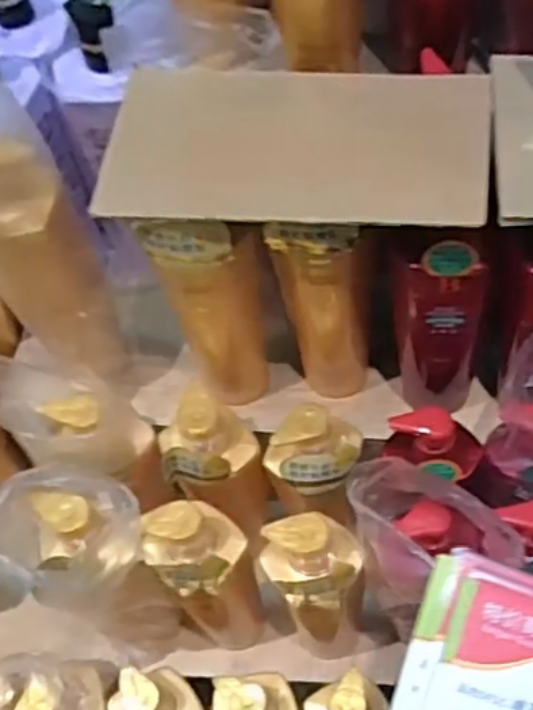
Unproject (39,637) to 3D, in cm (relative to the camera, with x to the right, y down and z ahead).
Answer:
(-22.9, 29.0, 83.2)

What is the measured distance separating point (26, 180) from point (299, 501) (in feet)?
1.061

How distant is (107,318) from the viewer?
759mm

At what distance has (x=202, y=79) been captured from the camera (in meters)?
0.619

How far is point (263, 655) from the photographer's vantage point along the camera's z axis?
2.551 feet

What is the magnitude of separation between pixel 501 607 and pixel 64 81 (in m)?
0.568

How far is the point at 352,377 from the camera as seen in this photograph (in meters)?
0.777

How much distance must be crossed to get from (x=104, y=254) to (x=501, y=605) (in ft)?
1.873

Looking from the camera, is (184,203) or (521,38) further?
(521,38)

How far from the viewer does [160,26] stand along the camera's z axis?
73.9cm

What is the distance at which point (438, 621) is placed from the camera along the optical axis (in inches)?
17.92

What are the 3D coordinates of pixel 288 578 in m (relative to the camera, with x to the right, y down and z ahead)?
(0.017, 0.178, 0.627)

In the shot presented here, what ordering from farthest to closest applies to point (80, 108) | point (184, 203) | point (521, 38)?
point (80, 108)
point (521, 38)
point (184, 203)

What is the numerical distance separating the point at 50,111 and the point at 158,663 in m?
0.510

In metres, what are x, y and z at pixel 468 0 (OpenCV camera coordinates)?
(0.160, -0.264, 0.668)

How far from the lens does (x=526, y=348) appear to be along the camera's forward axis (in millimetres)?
639

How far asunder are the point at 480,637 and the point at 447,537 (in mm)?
143

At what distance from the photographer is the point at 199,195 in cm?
60.2

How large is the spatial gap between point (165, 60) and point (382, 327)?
26.6 cm

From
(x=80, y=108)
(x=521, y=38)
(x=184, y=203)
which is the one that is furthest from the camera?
(x=80, y=108)

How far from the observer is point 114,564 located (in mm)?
609

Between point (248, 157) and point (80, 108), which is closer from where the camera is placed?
point (248, 157)
